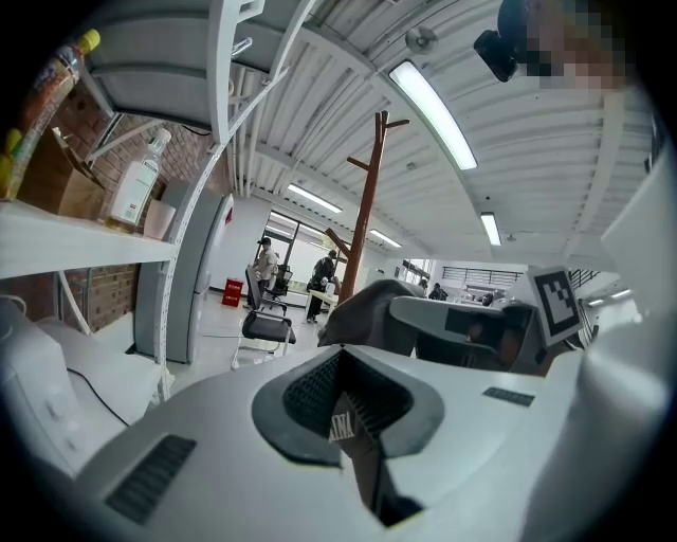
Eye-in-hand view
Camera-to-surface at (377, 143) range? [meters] 0.43
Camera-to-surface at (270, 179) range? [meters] 3.30
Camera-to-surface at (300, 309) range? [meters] 4.21
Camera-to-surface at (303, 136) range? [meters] 1.95
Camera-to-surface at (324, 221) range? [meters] 4.64
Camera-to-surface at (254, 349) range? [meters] 1.65
